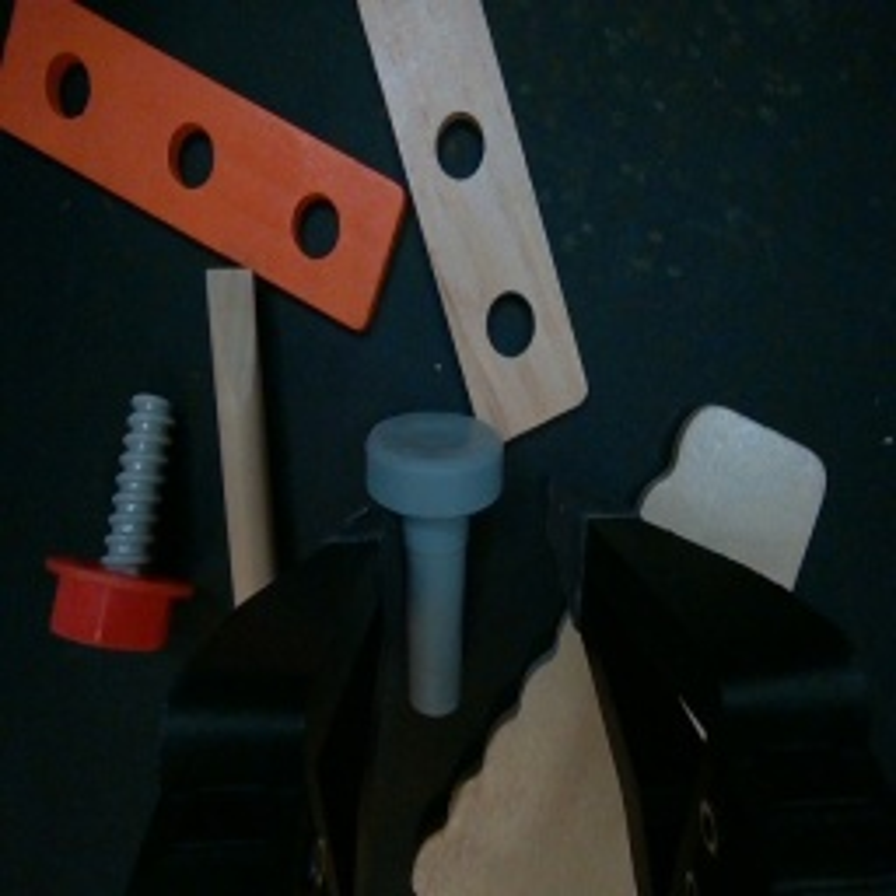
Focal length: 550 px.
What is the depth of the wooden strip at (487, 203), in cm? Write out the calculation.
Real size ≈ 2.9 cm
Opposite edges: (420, 223), (531, 191)
Size in the image = √((531 - 420)² + (223 - 191)²) = 116 px
Distance from the camera = focal length · real size / size in the image = 550 · 2.9 / 116 = 13.8 cm
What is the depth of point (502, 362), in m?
0.144
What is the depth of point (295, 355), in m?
0.152
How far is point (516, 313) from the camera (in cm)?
14.6
